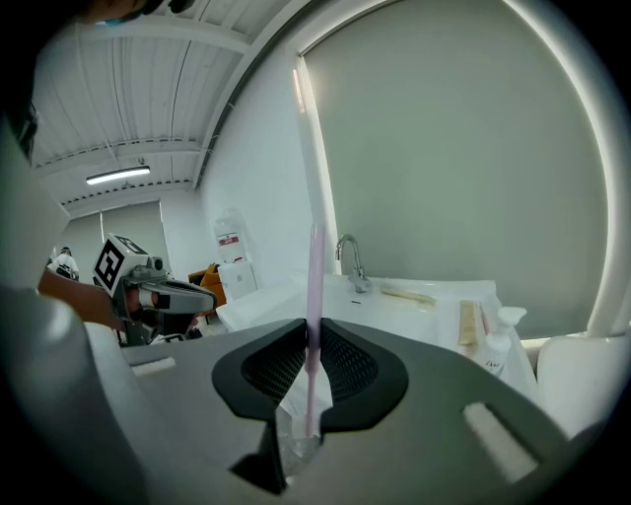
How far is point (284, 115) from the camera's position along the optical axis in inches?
29.61

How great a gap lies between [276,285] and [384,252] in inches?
24.46

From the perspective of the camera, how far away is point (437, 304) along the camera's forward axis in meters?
0.405

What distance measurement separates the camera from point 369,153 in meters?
0.647

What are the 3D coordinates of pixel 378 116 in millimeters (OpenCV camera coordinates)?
(299, -649, 561)

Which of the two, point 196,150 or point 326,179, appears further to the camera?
point 196,150

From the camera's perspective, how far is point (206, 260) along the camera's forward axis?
11.784 ft

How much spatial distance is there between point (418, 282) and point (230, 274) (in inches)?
59.84

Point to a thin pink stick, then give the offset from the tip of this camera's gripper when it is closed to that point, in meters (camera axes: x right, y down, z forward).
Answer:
[313, 286], offset (0.004, -0.023, 0.008)

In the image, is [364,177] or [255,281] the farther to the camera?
[255,281]

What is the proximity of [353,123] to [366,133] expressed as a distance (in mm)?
108

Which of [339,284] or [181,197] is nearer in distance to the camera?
[339,284]

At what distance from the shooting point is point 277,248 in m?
1.061

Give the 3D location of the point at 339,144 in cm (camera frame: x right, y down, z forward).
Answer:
(12.6, -58.9, 73.8)

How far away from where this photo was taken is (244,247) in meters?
1.493

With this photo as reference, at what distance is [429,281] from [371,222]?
1.268ft

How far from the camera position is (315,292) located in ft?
0.373

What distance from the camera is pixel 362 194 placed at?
72.6cm
